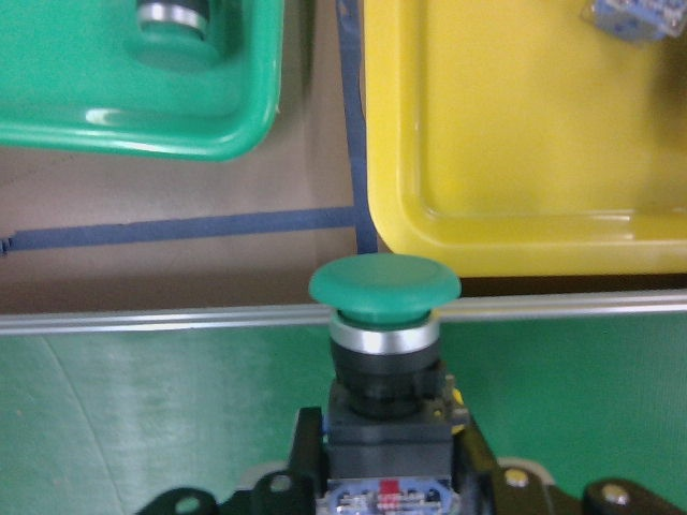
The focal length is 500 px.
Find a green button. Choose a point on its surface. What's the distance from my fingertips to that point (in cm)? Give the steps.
Where the fingertips would meet: at (382, 437), depth ≈ 16.0 cm
Green button: at (378, 290), depth ≈ 12.5 cm
Forward = object depth - fingertip depth = 12.5 - 16.0 = -3.5 cm
Right of the fingertips ≈ -0.4 cm
Down from the fingertips ≈ -4.9 cm
Total distance = √(forward² + right² + down²) = √((-3.5)² + (-0.4)² + (-4.9)²) = 6.0 cm
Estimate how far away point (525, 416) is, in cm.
18.0
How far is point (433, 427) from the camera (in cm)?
12.6
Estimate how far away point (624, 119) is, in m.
0.23
